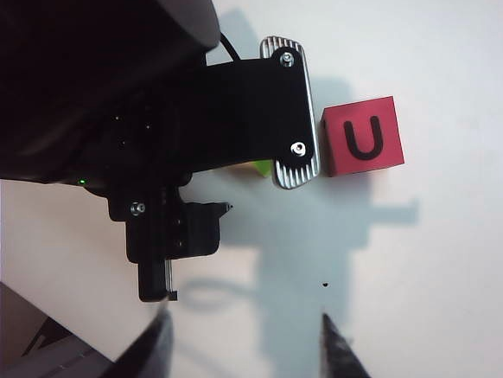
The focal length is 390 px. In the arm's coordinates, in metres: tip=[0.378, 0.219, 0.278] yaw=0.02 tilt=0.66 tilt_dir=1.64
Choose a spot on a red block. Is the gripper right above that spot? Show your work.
Red block: at (361, 129)
Going straight down, the gripper lands at: (285, 244)
Error right in the picture ≈ 0.056 m
Error up in the picture ≈ 0.089 m
Picture right, in the arm's axes = (cos(yaw), sin(yaw)) = (cos(0.02), sin(0.02)) = (1.000, 0.020)
Picture up, in the arm's axes = (-sin(yaw), cos(yaw)) = (-0.020, 1.000)
Move = error right * picture right + error up * picture up = 0.056 * (1.000, 0.020) + 0.089 * (-0.020, 1.000) = (0.054, 0.090) m
Goal = tip + move = (0.378, 0.219) + (0.054, 0.090) = (0.432, 0.309) m
Length of the move = sqrt(0.054^2 + 0.090^2) = 0.105 m
Lined up (within 0.02 m)? 0.105 >= 0.02, so no
